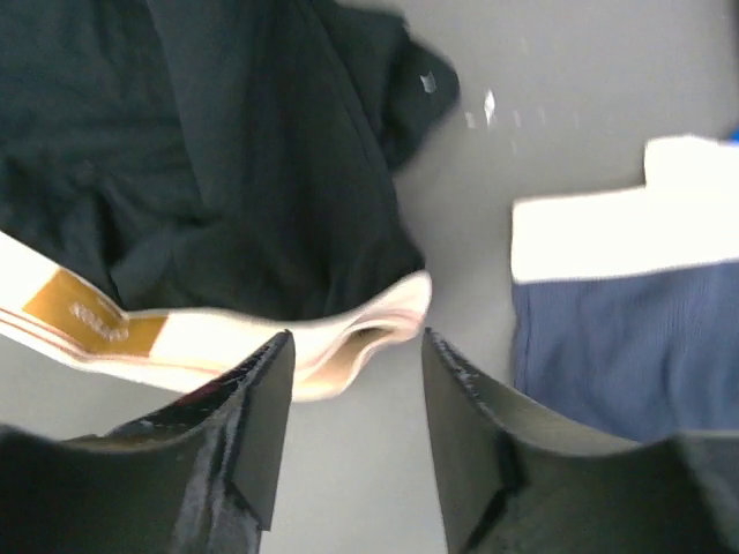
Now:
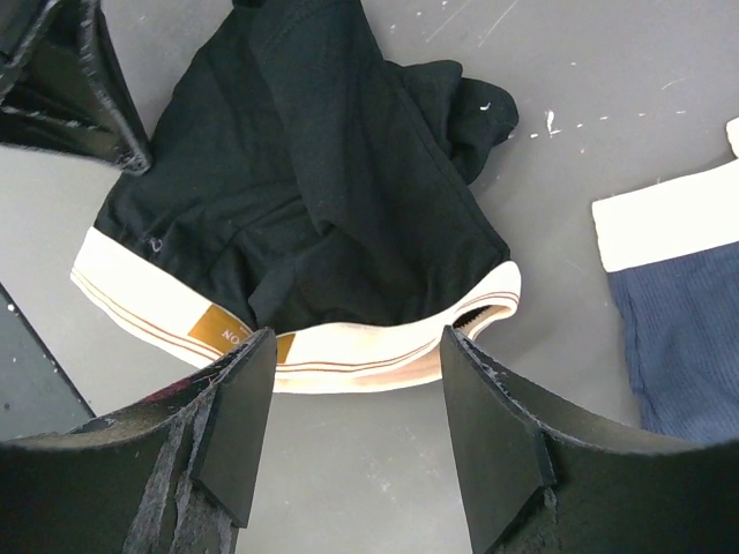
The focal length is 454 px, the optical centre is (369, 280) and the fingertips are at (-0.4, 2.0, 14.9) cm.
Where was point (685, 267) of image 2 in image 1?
[583, 286]
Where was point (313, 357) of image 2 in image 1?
[189, 349]
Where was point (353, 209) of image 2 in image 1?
[254, 188]
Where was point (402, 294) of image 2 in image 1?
[302, 288]
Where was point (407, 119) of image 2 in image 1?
[331, 80]
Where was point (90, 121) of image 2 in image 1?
out of view
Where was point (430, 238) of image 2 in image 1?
[341, 229]
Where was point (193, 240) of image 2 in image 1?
[33, 184]
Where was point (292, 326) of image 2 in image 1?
[164, 304]
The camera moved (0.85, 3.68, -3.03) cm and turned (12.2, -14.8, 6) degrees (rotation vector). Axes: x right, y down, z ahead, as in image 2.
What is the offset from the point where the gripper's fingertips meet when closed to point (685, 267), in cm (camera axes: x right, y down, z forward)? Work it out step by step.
Same point in image 1: (583, 286)
Lens distortion: small
Corrected for the turn = (583, 286) rotated by (-12.2, 14.8, -6) degrees = (763, 361)
Shift in y = 361 - 267 = 94 px
Pixels from centre = 361 - 280 = 81 px
Depth = (focal length * move down - pixels from centre * move ahead) / shift = (454 * 3.68 - 81 * (-3.03)) / 94 = (1670.72 - (-245.43)) / 94 = 1916.15 / 94 = 20.4 cm
Right of the camera ~ 14.4 cm
Down from the camera ~ -0.6 cm
From the fingertips = (right, down, depth) - fingertips = (14.4, -0.6, 20.4) - (-0.4, 2.0, 14.9) = (14.8, -2.6, 5.5) cm
Would the fingertips close on that exact spot? no
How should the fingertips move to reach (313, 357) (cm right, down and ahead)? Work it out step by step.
Same point in image 1: (189, 349)
Lens distortion: small
Corrected for the turn = (189, 349) rotated by (-12.2, 14.8, -6) degrees = (321, 458)
Shift in y = 458 - 357 = 101 px
Pixels from centre = 458 - 280 = 178 px
Depth = (focal length * move down - pixels from centre * move ahead) / shift = (454 * 3.68 - 178 * (-3.03)) / 101 = (1670.72 - (-539.34)) / 101 = 2210.06 / 101 = 21.9 cm
Right of the camera = (x - centre x) * depth / focal length = (313 - 369) * 21.9 / 454 = -2.7 cm
Down from the camera = (y - centre y) * depth / focal length = (357 - 280) * 21.9 / 454 = 3.7 cm
From the fingertips = (right, down, depth) - fingertips = (-2.7, 3.7, 21.9) - (-0.4, 2.0, 14.9) = (-2.3, 1.7, 7.0) cm
Would the fingertips close on that exact spot? no
